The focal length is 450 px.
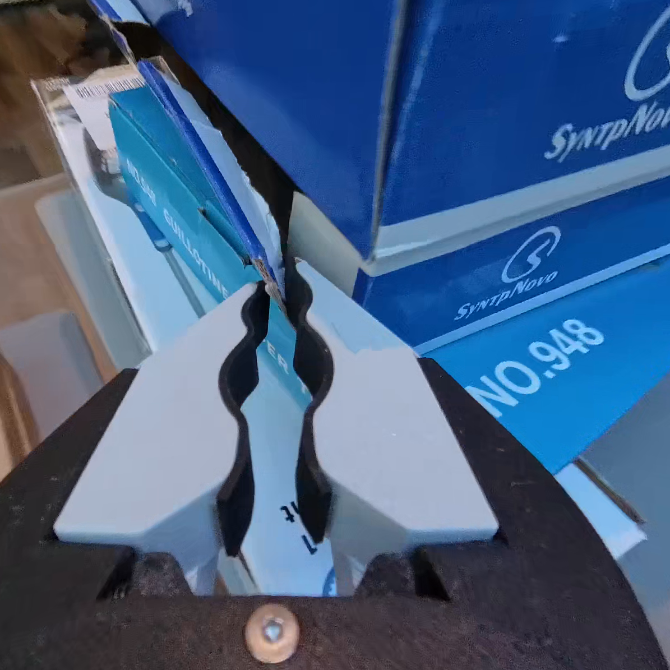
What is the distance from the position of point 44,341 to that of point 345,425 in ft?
2.321

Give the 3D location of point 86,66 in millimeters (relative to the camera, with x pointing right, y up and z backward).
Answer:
(-1674, 1812, -2810)

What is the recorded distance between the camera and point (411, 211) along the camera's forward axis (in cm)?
11.2

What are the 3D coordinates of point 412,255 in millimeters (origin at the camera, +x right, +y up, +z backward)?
(22, 23, -135)

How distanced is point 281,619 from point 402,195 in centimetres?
8.7

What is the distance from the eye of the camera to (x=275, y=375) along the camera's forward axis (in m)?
0.253

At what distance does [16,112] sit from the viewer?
2483 millimetres

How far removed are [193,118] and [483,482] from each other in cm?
16.7

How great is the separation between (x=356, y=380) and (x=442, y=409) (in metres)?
0.017

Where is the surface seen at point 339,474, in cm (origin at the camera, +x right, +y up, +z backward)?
(0.0, -2.2, -7.4)

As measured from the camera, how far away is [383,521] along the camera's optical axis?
68 millimetres

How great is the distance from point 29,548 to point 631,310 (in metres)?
0.246

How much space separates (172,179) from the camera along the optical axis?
0.859ft

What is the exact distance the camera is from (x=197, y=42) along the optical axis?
0.168m

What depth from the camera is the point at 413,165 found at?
0.101 meters

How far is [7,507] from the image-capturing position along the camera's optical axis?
6.2 cm

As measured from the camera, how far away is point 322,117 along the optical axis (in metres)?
0.108
